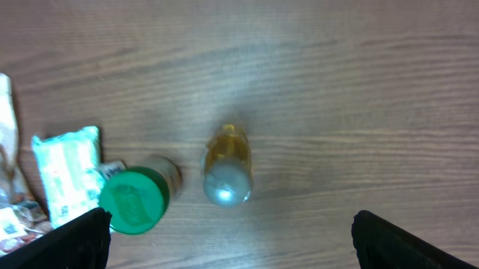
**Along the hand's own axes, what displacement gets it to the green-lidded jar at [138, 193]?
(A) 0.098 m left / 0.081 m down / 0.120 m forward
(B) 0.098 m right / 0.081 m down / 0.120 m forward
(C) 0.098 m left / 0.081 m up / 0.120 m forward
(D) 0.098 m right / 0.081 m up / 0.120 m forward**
A

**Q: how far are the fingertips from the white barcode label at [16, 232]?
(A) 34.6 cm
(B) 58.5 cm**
A

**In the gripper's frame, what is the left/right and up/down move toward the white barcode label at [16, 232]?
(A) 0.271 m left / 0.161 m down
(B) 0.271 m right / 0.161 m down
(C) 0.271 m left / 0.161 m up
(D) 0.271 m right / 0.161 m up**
A

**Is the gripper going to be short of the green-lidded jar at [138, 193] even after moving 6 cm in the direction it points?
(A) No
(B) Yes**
B

